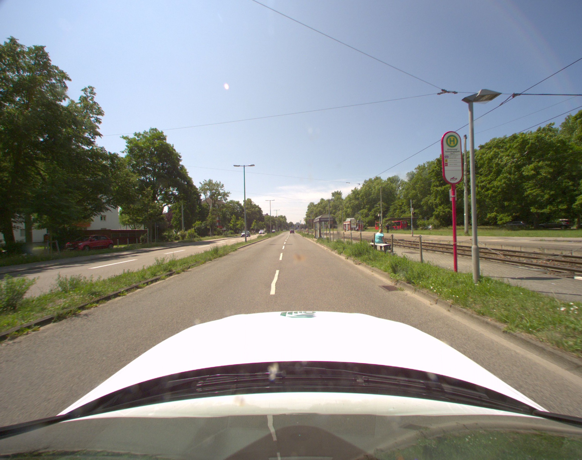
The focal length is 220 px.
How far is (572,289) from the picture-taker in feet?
13.8

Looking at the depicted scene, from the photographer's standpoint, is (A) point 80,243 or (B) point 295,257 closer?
(B) point 295,257

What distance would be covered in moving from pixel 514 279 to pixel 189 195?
122 ft

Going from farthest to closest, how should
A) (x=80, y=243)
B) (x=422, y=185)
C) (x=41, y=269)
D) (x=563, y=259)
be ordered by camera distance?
(x=422, y=185)
(x=80, y=243)
(x=41, y=269)
(x=563, y=259)

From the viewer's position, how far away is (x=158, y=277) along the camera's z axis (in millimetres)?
6777

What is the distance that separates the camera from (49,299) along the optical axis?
420 centimetres

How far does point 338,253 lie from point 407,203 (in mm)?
76009

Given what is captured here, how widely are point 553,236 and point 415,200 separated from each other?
61.5 metres

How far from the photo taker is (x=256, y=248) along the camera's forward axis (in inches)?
693

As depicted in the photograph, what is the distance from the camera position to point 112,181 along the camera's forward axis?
2212 centimetres

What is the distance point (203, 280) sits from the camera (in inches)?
261

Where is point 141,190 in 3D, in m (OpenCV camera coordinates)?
(-19.30, -4.77, 27.38)

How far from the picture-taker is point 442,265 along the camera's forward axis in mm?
6755

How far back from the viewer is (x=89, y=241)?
65.2ft

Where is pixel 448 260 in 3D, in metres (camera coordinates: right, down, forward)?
(5.34, 1.10, 7.58)

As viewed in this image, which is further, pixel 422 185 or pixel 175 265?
pixel 422 185

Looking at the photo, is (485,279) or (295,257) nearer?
(485,279)

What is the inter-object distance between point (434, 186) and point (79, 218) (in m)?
53.0

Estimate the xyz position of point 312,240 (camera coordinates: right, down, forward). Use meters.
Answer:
(2.18, 1.46, 27.22)

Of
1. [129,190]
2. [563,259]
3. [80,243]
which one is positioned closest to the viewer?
[563,259]

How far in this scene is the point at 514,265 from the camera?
23.8ft

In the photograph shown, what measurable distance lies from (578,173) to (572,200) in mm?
3316

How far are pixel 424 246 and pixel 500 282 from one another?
40.1ft
